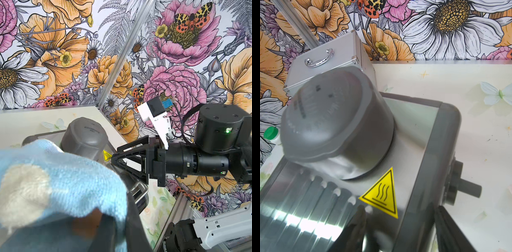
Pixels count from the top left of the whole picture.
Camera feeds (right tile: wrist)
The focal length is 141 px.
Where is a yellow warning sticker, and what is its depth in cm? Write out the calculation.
Position in the image: (383, 193)
Edges: (360, 196), (395, 192)
Size in pixels = √((395 − 360)² + (196 − 192)²) = 35 px
Real size ≈ 2.8 cm
Distance = focal length × real size ÷ size in pixels = 141 × 2.8 ÷ 35 = 11.3 cm
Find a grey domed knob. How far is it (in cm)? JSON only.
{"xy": [333, 118], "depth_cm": 8.5}
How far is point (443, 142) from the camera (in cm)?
11.9
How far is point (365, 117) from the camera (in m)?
0.088
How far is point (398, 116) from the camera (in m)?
0.137
